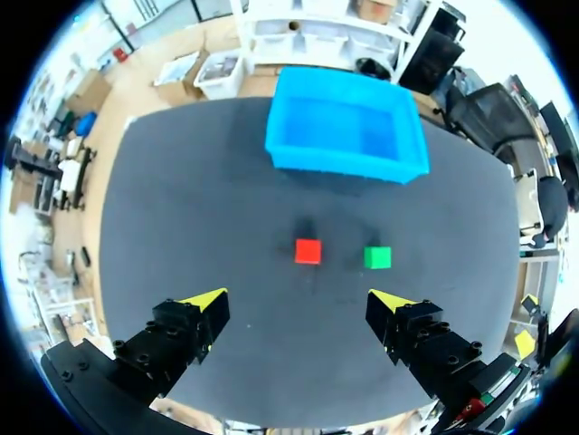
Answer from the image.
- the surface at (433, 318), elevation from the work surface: 21.8 centimeters.
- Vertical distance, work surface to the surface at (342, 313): 0.0 centimeters.
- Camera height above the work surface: 27.2 centimeters.
